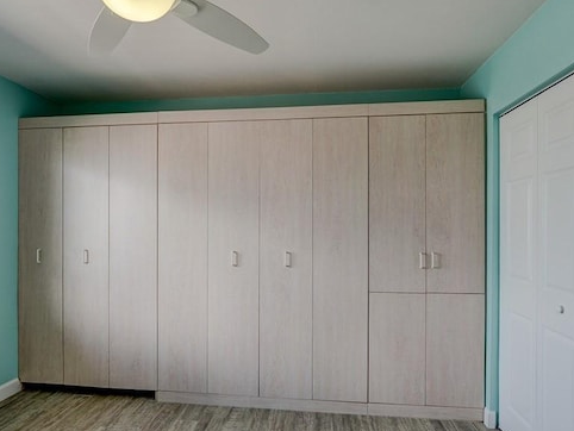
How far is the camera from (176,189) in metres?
2.95

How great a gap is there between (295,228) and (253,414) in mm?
1413

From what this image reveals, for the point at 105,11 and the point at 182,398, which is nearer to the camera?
the point at 105,11

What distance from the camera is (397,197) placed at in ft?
9.13

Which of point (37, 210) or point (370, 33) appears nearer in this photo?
point (370, 33)

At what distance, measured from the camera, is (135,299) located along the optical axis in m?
2.95

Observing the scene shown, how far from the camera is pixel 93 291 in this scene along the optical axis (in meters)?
2.99

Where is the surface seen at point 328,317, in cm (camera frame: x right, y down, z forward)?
(30, 76, 281)

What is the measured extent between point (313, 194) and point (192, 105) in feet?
5.04

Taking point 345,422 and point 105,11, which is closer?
point 105,11

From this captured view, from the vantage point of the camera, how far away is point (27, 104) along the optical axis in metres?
3.18

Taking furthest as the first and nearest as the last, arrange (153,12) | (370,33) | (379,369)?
1. (379,369)
2. (370,33)
3. (153,12)

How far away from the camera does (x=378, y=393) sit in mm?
2750

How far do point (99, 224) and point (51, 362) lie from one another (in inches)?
47.5

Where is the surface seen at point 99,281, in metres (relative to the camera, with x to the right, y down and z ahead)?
(-1.50, 0.53, 2.98)

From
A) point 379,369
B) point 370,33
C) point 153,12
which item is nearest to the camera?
point 153,12

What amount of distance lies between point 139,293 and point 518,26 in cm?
308

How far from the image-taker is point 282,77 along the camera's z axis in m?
3.00

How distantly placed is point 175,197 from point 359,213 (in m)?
1.41

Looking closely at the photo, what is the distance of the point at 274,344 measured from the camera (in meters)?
2.84

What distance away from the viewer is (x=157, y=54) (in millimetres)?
2541

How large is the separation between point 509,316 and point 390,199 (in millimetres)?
1067

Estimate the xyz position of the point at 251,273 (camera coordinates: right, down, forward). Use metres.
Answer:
(-0.27, 0.44, 2.87)
